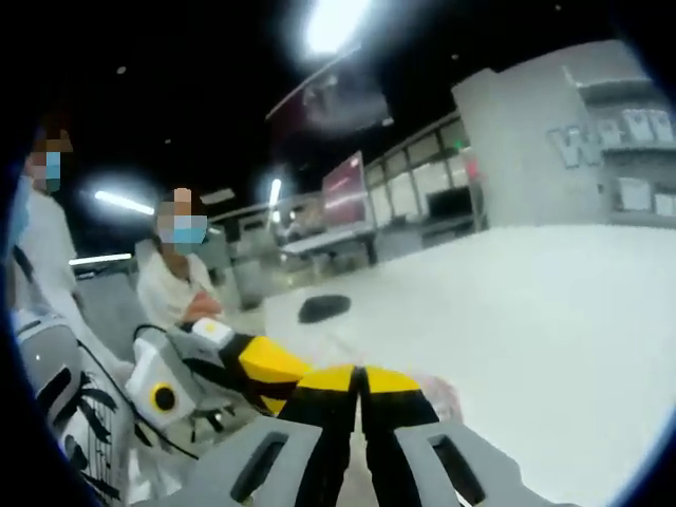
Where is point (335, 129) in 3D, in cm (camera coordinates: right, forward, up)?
(-5.9, 64.8, 44.5)

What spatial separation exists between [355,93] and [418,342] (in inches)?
27.72

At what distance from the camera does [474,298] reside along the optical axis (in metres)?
0.32

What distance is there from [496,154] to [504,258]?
7.913ft

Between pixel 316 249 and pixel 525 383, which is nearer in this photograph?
pixel 525 383

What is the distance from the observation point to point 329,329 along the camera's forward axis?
13.57 inches

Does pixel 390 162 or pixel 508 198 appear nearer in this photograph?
pixel 508 198

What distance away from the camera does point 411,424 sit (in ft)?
0.19

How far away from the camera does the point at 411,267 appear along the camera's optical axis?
634 millimetres

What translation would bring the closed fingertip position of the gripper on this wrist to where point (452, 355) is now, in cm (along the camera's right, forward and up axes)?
(9.4, 7.8, -4.2)

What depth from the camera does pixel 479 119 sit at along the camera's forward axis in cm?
205.1

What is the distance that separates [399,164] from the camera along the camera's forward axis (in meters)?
4.42

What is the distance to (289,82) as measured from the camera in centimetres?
189.1

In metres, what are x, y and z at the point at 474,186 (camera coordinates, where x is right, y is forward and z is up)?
(1.507, 2.373, 0.954)

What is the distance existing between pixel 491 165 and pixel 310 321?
2810 mm

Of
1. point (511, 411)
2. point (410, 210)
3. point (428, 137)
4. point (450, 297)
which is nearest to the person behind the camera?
point (511, 411)

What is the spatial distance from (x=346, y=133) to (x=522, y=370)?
0.72 meters

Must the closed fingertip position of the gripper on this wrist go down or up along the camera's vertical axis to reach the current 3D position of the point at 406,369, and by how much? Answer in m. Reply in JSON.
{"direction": "down", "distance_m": 0.053}

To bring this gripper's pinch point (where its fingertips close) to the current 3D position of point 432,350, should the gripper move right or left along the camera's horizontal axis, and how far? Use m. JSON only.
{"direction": "right", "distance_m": 0.077}

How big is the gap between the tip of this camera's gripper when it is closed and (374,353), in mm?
133

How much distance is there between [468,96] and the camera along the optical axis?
2.01 meters

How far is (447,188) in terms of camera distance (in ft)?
11.86

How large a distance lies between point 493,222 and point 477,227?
227 millimetres

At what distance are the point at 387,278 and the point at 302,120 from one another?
0.66 metres

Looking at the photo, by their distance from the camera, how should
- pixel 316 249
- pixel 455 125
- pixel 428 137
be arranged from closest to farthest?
pixel 316 249 → pixel 455 125 → pixel 428 137

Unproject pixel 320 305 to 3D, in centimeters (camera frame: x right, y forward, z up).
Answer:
(-6.0, 40.8, -7.9)

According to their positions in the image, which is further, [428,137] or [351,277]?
[428,137]
